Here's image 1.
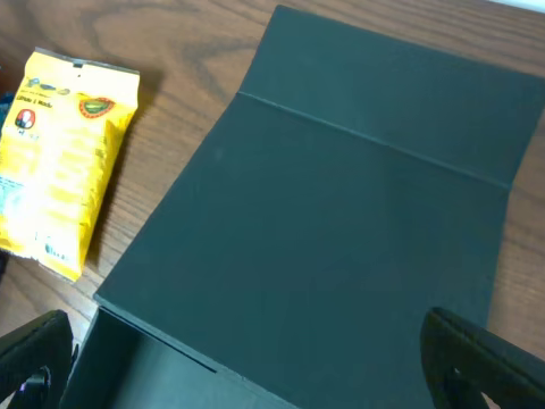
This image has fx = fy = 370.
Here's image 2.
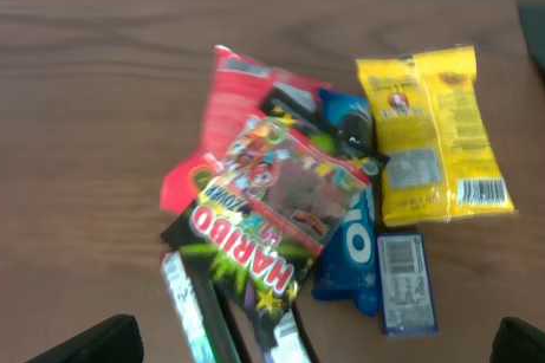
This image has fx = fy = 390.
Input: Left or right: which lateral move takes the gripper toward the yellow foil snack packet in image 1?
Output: left
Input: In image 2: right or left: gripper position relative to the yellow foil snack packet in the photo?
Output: left
